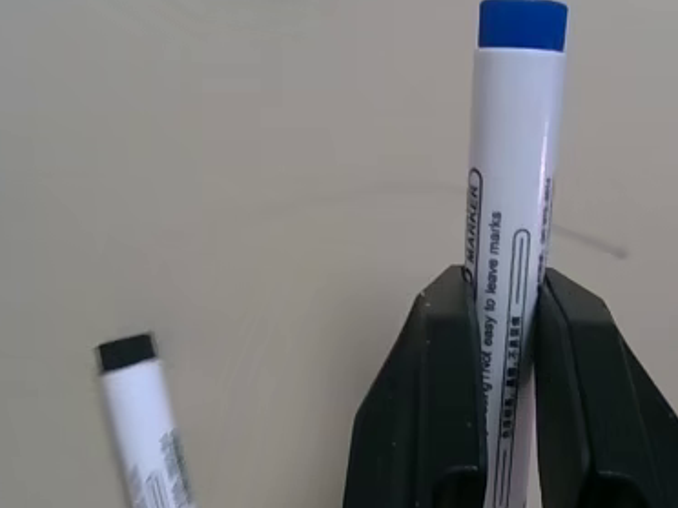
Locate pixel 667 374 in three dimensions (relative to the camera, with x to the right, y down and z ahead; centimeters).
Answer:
(8.6, 3.2, 17.7)

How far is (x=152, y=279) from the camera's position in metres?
0.193

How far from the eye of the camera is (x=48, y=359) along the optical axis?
19.4cm

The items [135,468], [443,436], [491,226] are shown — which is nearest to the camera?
[443,436]

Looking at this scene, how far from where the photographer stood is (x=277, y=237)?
19.1 cm

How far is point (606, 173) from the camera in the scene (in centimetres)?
18.4

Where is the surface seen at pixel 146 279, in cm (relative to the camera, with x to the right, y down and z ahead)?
(-4.9, 0.7, 19.4)

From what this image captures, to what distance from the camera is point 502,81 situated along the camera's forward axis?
10.2 cm

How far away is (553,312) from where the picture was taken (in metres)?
0.103

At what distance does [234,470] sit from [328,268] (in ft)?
0.187

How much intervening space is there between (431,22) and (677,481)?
0.147 metres

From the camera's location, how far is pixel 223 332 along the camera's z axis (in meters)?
0.190

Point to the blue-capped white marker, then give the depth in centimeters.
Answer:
(507,215), 10.6 centimeters

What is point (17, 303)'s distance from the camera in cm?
19.6

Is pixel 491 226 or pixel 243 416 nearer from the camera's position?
pixel 491 226

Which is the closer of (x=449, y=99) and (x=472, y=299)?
(x=472, y=299)

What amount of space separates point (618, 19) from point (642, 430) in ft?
0.466

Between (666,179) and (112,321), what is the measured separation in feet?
0.494
